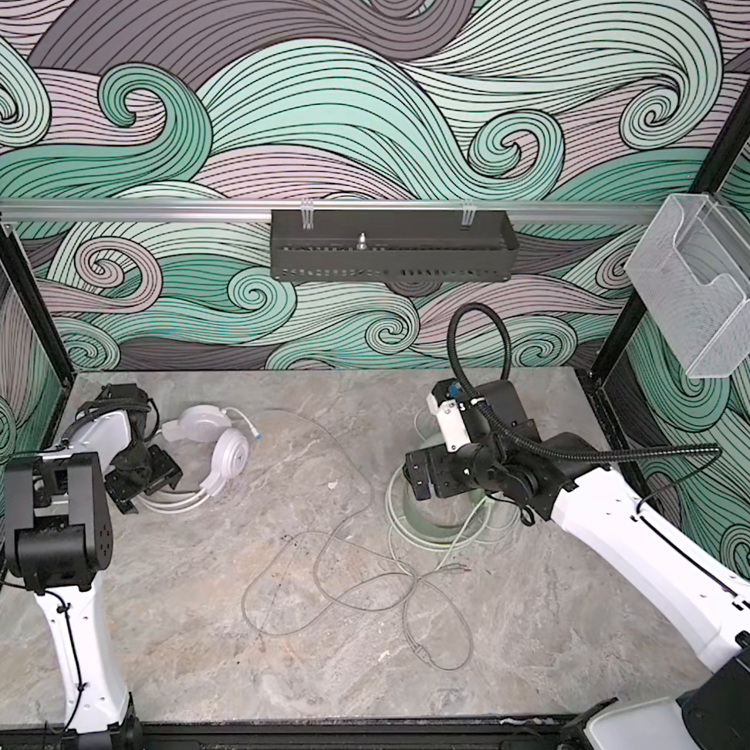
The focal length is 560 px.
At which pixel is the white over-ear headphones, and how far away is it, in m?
(203, 423), 1.069 m
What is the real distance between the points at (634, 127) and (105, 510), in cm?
97.6
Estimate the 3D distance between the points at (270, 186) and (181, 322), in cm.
37.0
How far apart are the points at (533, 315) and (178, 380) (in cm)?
77.7
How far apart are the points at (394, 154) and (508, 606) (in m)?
0.764
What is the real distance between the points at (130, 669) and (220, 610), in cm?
15.5
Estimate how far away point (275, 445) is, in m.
1.121
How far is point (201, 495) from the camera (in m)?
1.001
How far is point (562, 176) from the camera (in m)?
0.958
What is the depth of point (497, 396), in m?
0.609
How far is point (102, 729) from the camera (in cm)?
64.0
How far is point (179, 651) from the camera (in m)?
0.856
